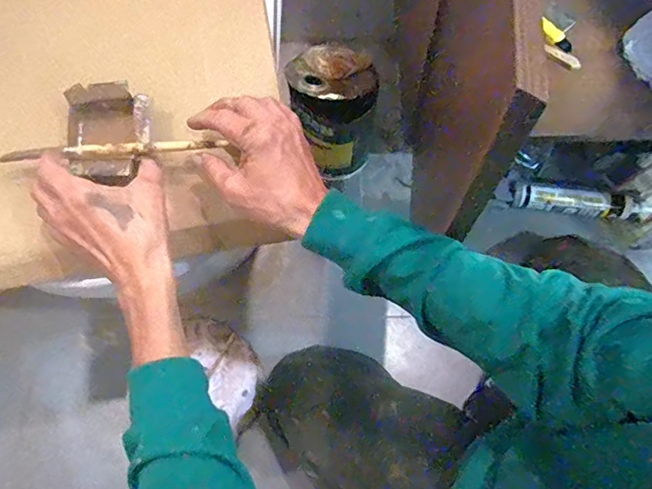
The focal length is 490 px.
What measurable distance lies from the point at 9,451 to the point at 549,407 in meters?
0.883

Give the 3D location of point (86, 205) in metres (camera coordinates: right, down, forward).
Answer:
(-0.187, -0.030, 0.378)

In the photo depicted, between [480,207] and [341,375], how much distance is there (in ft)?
1.584

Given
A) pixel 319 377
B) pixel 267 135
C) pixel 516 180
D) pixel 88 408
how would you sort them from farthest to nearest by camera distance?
pixel 516 180 > pixel 88 408 > pixel 319 377 > pixel 267 135

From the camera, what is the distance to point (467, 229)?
103.6cm

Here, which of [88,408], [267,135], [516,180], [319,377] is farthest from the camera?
[516,180]

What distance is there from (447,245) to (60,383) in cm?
77.9

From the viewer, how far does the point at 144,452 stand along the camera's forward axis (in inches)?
13.58

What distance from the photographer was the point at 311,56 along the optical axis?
839mm

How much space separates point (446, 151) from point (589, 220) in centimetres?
30.6

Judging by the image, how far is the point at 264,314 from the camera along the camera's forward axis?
88.2 cm

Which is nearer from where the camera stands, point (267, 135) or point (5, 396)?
point (267, 135)

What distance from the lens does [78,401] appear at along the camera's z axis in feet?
2.809

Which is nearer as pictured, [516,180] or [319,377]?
[319,377]

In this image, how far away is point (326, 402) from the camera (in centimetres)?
71.5

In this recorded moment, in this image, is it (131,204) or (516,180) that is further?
(516,180)

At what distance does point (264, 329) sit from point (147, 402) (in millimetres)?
523

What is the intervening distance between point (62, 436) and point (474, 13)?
1.020m

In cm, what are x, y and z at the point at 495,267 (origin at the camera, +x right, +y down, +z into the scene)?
(13.6, 1.8, 39.9)

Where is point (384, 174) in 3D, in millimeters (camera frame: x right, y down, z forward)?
(118, -141, 997)

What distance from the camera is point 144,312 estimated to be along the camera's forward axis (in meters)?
0.381

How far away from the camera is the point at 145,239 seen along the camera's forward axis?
394 mm

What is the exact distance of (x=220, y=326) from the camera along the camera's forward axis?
69.0cm
